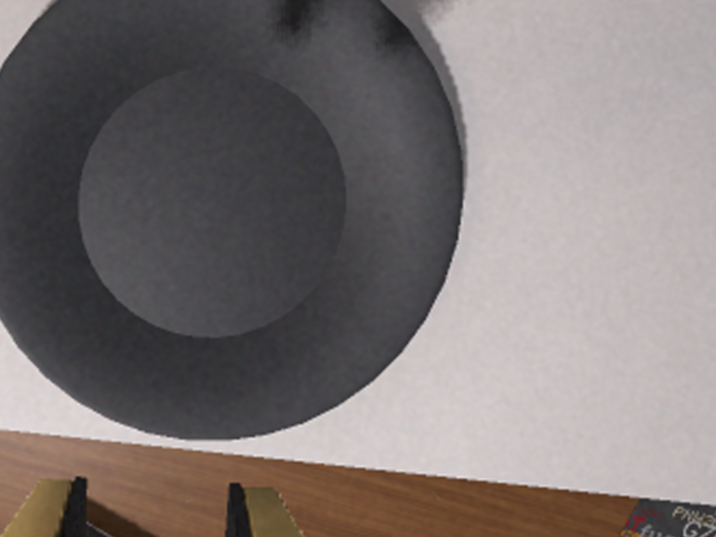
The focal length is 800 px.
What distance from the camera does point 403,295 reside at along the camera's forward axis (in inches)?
12.28

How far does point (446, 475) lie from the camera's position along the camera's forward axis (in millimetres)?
350

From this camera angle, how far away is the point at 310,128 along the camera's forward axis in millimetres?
302

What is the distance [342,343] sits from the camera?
1.028ft

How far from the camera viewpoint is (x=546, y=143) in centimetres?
32.7

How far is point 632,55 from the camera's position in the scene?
327mm

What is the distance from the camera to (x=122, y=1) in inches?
10.52

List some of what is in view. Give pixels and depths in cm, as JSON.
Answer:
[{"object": "plate", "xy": [215, 189], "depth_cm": 29.8}]
